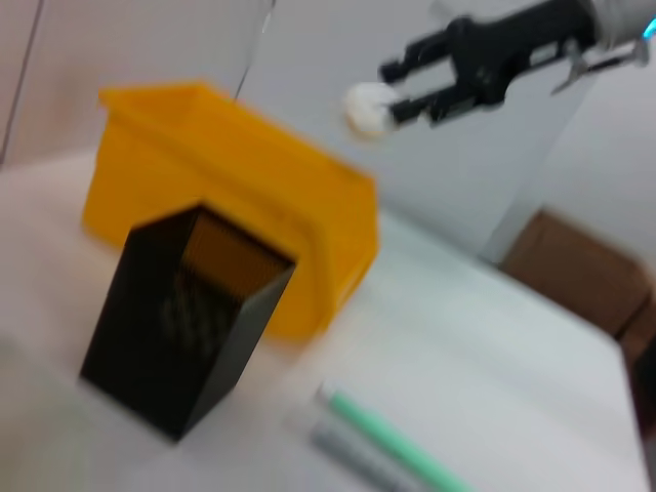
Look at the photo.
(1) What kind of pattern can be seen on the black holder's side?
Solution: It has a mesh-like pattern of small repeating openings.
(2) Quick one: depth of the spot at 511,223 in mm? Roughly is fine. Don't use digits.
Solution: Two thousand six hundred fifty-one millimetres
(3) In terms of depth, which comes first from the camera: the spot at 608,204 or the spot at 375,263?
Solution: The spot at 375,263
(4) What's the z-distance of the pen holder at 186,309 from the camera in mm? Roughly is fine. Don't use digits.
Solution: Three hundred twenty-two millimetres
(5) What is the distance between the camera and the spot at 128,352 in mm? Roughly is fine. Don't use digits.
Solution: Three hundred forty-two millimetres
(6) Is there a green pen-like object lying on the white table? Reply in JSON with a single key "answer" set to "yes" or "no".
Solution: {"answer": "yes"}
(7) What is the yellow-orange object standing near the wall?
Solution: It is an open plastic bin.
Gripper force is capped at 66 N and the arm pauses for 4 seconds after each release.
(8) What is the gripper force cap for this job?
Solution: The gripper force is capped at 66 N.
